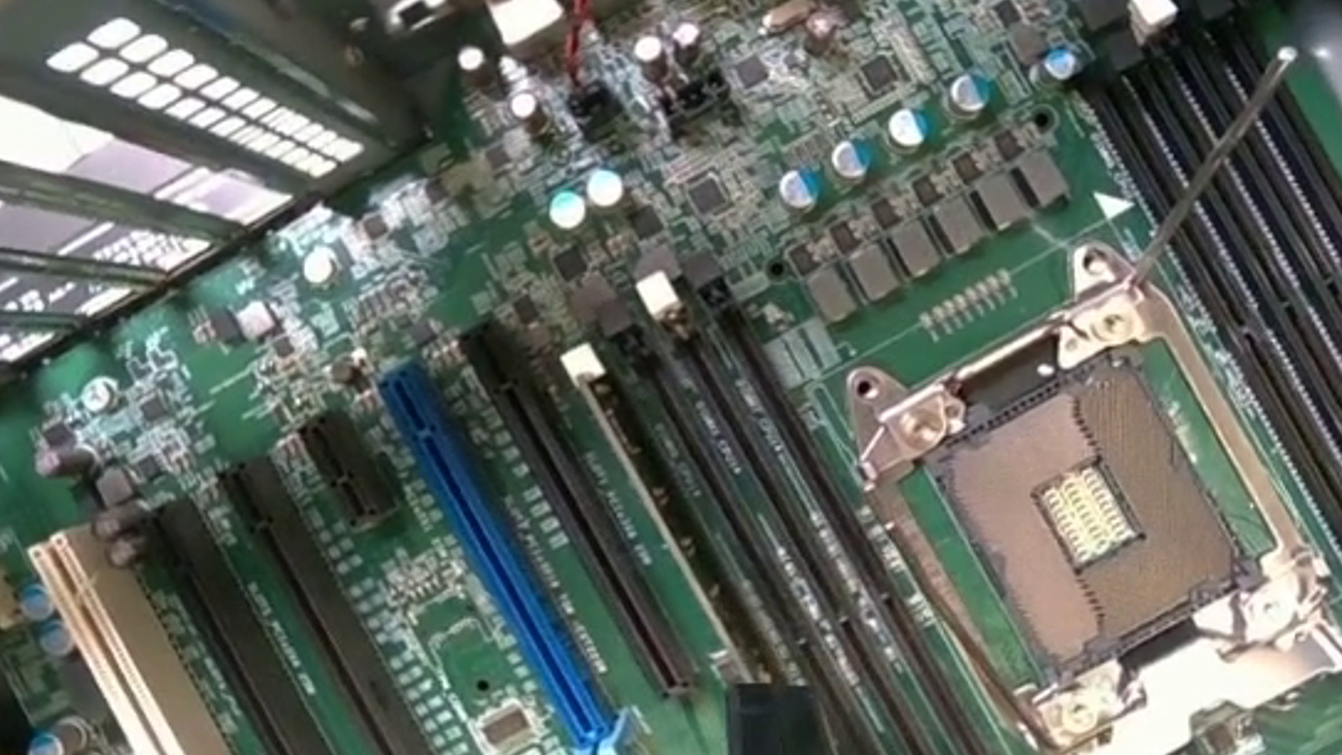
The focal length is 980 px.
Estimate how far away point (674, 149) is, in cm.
21.6
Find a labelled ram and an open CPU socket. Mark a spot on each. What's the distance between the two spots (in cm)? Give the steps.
Labelled ram: at (654, 523), depth ≈ 21.6 cm
Open CPU socket: at (1095, 518), depth ≈ 21.2 cm
Offset across the image ≈ 9.6 cm
Depth offset = 21.6 - 21.2 = 0.4 cm
Distance = √(offset across the image² + depth offset²) = √(9.6² + 0.4²) = 9.6 cm
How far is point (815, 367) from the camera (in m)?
0.21
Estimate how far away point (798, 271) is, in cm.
21.5
